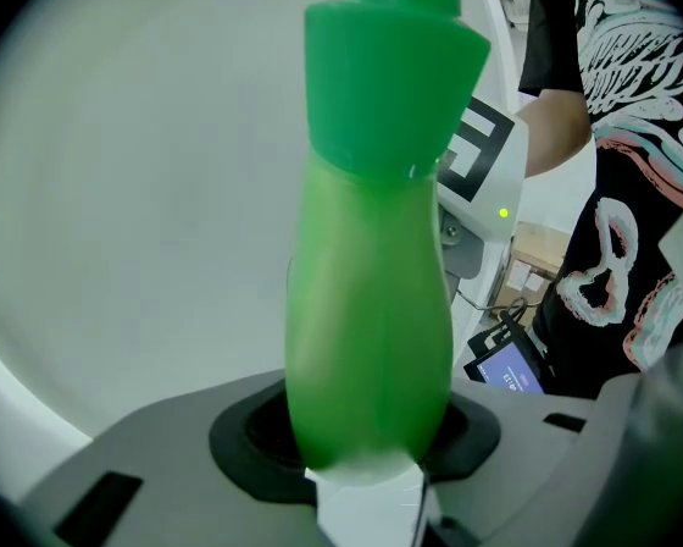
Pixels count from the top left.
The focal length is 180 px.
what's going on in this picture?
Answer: a green bottle with a green cap is right in front of the camera against a pale surface, with a person in a black patterned outfit off to the right.
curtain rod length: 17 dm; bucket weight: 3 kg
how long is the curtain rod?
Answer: the curtain rod is 17 dm long.
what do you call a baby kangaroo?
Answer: a baby kangaroo is called a joey.
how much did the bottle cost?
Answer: i can't tell its price from a photo.
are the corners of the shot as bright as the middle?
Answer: no, some corners are darker
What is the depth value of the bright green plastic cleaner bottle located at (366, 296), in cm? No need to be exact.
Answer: The camera is separated from the bright green plastic cleaner bottle located at (366, 296) by 5 centimeters.
